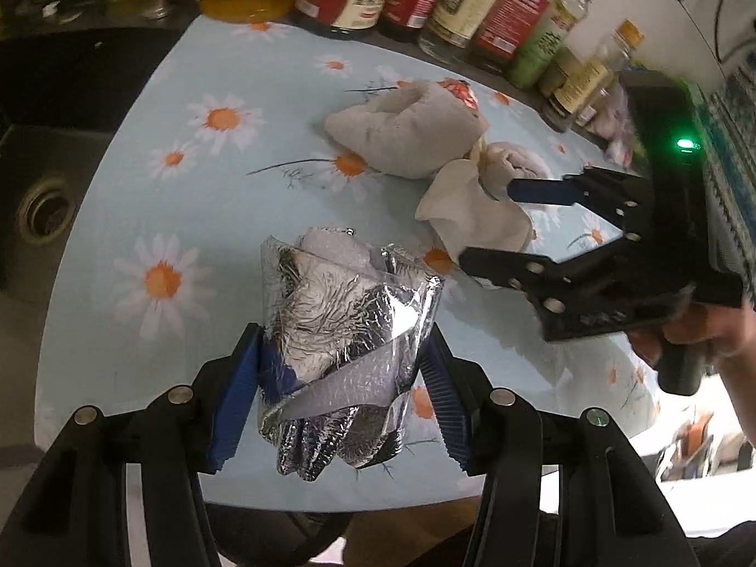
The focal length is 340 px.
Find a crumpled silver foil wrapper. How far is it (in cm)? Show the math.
Position in the image: (343, 319)
Edge pixels: (259, 353), (419, 356)
Span in pixels = sqrt((419 - 259)^2 + (356 - 353)^2) = 160 px
Actual span ≈ 4.9 cm
Depth = focal length * actual span / span in pixels = 340 * 4.9 / 160 = 10.4 cm
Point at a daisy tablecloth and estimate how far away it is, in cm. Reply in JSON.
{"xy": [166, 187], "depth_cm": 20.6}
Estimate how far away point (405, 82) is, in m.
0.325
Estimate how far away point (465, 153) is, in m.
0.222
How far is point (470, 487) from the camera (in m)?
0.175
